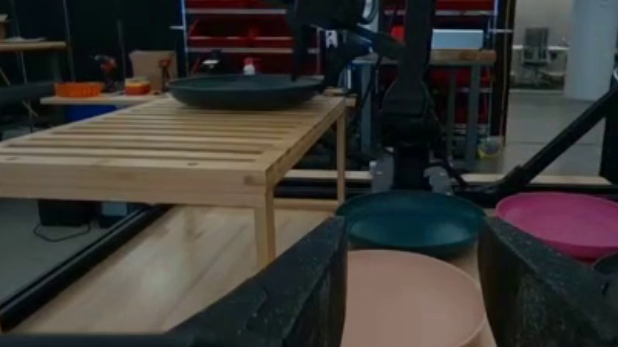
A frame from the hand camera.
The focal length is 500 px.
Find the depth of the spot at pixel (257, 192). -> 36.0 centimeters
the depth at the spot at pixel (569, 343)? -> 6.5 centimeters
does the spot at pixel (391, 295) sit closer to the lens than the spot at pixel (27, 88) does -> yes
How far from the camera would you say the spot at pixel (37, 266) is? -> 255.0 centimeters
For this image, determine the depth of the spot at pixel (462, 73). -> 337.2 centimeters
What's the z-distance of the spot at pixel (399, 225) from the camera? -> 66.4 centimeters
